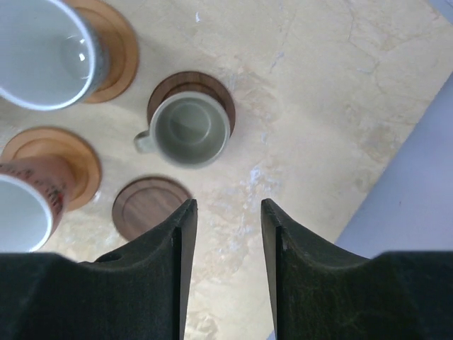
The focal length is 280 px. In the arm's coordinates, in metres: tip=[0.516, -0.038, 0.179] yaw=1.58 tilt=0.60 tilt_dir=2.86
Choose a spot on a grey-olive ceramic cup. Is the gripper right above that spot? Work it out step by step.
Grey-olive ceramic cup: pixel (189, 130)
Going straight down, the gripper lands at: (204, 151)
Gap right in the image ≈ -0.013 m
Gap up in the image ≈ 0.015 m
Image right, in the arm's axes = (cos(yaw), sin(yaw)) = (cos(1.58), sin(1.58)) = (-0.009, 1.000)
Image up, in the arm's axes = (-sin(yaw), cos(yaw)) = (-1.000, -0.009)
Move = gap right * image right + gap up * image up = -0.013 * (-0.009, 1.000) + 0.015 * (-1.000, -0.009) = (-0.015, -0.013) m
New position = tip + move = (0.516, -0.038) + (-0.015, -0.013) = (0.501, -0.051) m
Distance to move = sqrt((-0.015)^2 + (-0.013)^2) = 0.01985 m
Lined up (within 0.02 m)? 0.01985 < 0.02, so yes
